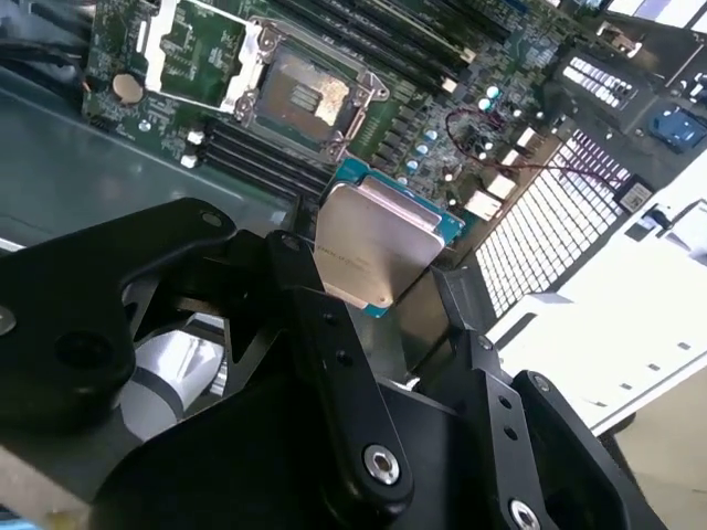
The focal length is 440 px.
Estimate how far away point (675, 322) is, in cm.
45.9
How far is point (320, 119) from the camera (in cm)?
31.4
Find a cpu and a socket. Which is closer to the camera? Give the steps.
Cpu: pixel (376, 244), depth ~ 14.3 cm
Socket: pixel (296, 93), depth ~ 30.4 cm
Compare the depths: 14.3 < 30.4
Closer to the camera: cpu
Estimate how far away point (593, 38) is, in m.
0.228
